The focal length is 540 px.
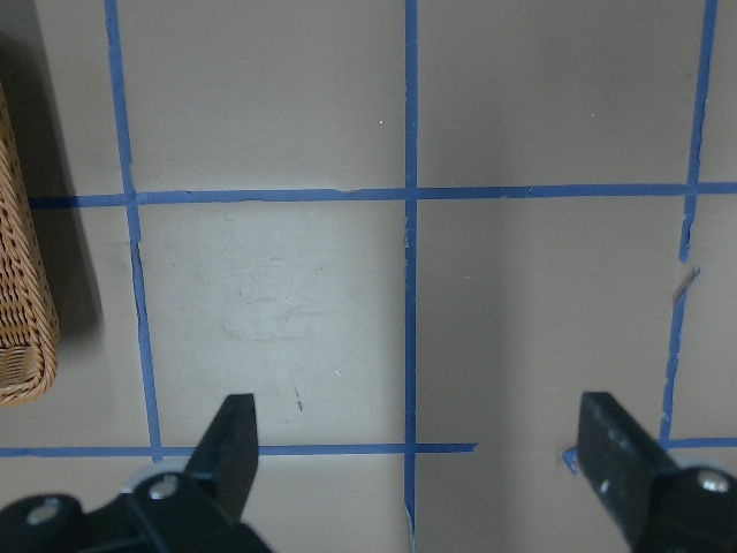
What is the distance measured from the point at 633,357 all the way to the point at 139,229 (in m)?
0.448

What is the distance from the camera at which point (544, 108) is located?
0.438m

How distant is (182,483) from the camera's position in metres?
0.101

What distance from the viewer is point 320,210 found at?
0.456 m

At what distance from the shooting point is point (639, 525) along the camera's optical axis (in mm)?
108

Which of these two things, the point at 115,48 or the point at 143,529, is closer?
the point at 143,529

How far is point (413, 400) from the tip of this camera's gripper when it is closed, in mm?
344

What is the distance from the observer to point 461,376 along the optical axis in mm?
489

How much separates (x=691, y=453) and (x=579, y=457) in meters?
0.450

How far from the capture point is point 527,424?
0.499 metres

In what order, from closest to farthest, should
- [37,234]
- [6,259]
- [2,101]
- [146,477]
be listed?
[2,101] < [6,259] < [37,234] < [146,477]

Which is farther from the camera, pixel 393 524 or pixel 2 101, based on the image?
pixel 393 524

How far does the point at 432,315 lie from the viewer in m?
0.476

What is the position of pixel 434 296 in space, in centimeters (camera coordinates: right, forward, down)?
(5.0, 47.3, 1.9)

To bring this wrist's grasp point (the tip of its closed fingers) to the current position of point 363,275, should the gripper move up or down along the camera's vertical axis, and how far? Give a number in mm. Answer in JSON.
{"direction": "up", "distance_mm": 37}

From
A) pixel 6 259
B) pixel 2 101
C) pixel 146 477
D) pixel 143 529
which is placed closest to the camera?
pixel 143 529

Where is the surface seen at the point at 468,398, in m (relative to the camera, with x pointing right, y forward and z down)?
(0.082, 0.493, 0.113)

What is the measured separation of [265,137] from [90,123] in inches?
5.63

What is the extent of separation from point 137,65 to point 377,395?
0.343 meters

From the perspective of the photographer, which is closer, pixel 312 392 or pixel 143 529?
pixel 143 529

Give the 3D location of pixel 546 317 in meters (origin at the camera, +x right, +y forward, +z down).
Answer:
(0.149, 0.477, 0.038)

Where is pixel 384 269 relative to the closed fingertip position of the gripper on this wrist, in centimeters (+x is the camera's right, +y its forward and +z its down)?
(-0.6, 30.8, -4.3)

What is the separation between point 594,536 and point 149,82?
57.8cm

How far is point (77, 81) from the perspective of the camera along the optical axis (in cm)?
43.2

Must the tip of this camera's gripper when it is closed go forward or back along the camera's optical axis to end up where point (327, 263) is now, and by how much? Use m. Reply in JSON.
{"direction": "forward", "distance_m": 0.307}

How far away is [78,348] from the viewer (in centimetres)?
48.2

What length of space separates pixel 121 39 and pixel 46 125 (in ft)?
0.309
